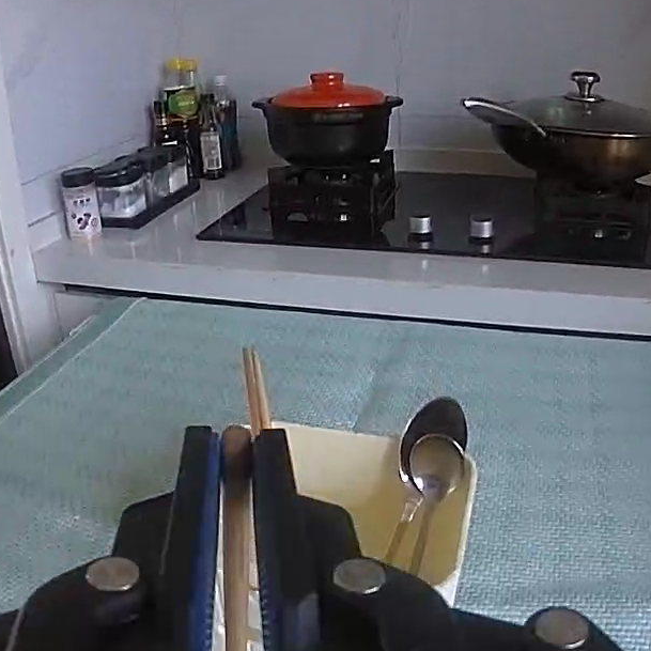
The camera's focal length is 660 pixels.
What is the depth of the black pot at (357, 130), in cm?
108.5
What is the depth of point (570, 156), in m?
0.82
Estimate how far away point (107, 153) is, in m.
1.19
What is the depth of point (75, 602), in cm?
6.9
